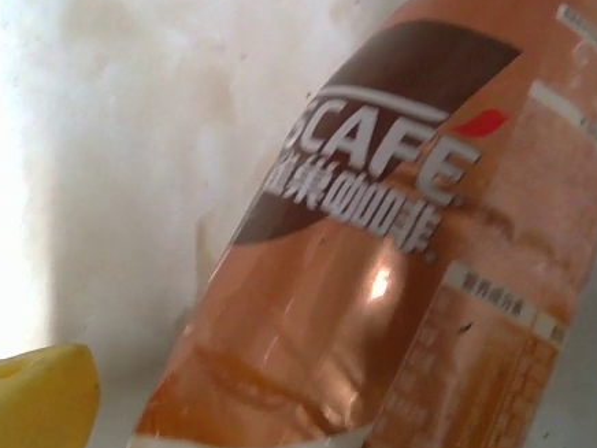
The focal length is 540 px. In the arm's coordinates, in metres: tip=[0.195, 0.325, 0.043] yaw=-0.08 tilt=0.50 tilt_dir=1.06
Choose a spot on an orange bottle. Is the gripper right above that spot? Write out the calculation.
Orange bottle: at (373, 339)
Going straight down, the gripper lands at: (354, 371)
Gap right in the image ≈ -0.003 m
Gap up in the image ≈ 0.014 m
Image right, in the arm's axes = (cos(yaw), sin(yaw)) = (cos(-0.08), sin(-0.08)) = (0.997, -0.080)
Image up, in the arm's axes = (-sin(yaw), cos(yaw)) = (0.080, 0.997)
Move = gap right × image right + gap up × image up = -0.003 × (0.997, -0.080) + 0.014 × (0.080, 0.997) = (-0.002, 0.014) m
New position = tip + move = (0.195, 0.325) + (-0.002, 0.014) = (0.193, 0.339) m
Distance to move = √((-0.002)² + 0.014²) = 0.014 m
Lined up (within 0.02 m)? 0.014 < 0.02, so yes
